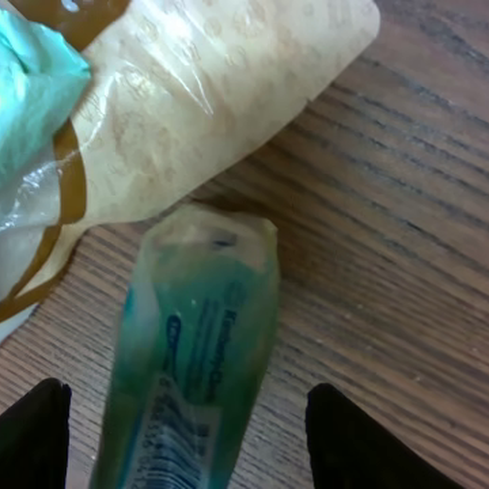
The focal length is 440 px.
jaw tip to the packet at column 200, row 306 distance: 32 mm.
